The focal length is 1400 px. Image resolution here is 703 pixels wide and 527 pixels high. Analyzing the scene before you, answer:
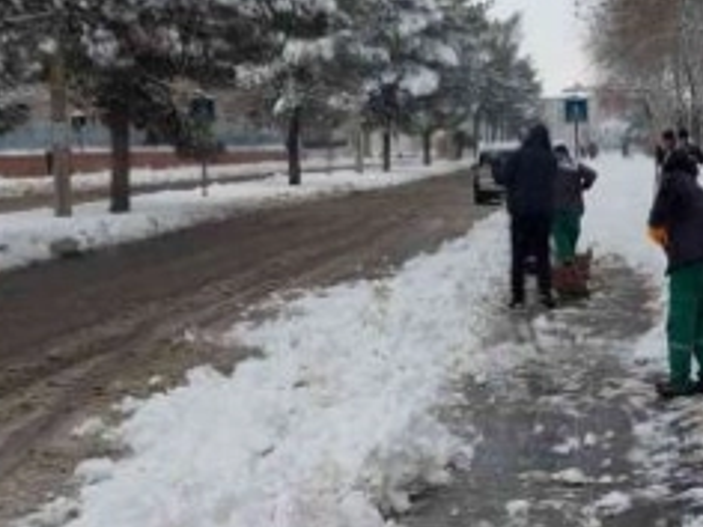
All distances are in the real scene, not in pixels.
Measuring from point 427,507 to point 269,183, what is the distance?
48.9 m

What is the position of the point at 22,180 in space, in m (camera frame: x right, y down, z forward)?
(-12.40, -3.16, 55.68)

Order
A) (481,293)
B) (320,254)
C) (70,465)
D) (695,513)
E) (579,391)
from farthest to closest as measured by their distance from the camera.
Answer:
(320,254) → (481,293) → (579,391) → (70,465) → (695,513)

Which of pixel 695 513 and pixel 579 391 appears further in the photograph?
pixel 579 391

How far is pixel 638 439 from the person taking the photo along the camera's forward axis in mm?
8089

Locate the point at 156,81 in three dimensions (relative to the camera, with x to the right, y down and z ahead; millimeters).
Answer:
(-4145, -3923, 31212)

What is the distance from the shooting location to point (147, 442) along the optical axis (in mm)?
8304

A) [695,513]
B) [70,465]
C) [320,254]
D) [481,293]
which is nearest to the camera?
[695,513]

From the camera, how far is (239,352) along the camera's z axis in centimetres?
1169

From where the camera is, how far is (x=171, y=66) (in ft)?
103

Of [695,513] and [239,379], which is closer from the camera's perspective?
[695,513]

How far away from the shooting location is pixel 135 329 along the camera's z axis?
13.6 m

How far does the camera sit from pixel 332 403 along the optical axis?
900cm

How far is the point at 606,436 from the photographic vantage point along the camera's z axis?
823 cm

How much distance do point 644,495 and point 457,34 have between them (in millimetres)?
67328

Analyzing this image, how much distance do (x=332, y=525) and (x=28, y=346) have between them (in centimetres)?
706

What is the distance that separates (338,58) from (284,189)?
666 cm

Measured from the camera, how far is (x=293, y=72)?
49938mm

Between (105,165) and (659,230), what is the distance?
61111mm

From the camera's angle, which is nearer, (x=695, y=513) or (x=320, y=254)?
(x=695, y=513)

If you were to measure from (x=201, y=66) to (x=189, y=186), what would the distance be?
21699mm

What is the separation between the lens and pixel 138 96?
31.5 meters

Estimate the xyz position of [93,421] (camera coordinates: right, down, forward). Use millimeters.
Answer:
(-1604, 1001, 9120)
